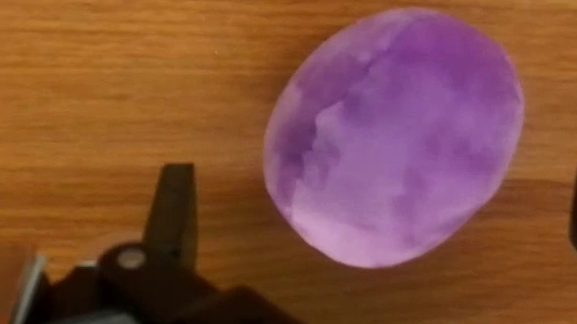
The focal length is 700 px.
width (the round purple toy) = 2.8 in.
